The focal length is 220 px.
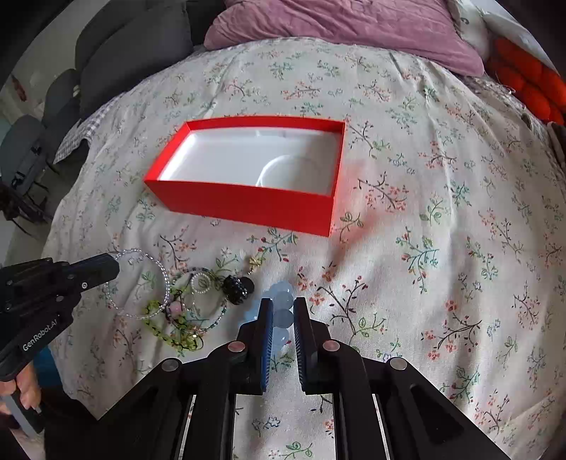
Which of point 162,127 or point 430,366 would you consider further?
point 162,127

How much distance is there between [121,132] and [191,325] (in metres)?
0.542

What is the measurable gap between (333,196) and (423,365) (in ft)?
0.488

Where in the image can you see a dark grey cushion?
(134, 46)

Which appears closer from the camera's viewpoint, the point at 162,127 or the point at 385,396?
the point at 385,396

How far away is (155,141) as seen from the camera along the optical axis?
28.3 cm

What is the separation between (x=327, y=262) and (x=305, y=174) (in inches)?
3.00

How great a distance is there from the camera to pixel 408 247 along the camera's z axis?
167mm

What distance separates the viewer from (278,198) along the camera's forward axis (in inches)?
6.04

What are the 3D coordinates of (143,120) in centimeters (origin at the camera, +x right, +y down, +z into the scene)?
(-30.6, -28.0, 34.2)

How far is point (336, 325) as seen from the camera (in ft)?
0.511

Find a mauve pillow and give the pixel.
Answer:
(339,28)

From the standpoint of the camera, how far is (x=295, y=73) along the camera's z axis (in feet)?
0.902

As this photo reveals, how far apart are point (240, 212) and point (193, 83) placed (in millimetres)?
355

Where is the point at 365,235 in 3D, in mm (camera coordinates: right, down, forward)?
(70, -12, 178)

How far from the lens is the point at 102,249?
0.704 ft

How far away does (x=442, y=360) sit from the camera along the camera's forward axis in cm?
12.6

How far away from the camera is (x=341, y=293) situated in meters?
0.164

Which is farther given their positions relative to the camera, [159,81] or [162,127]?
[159,81]
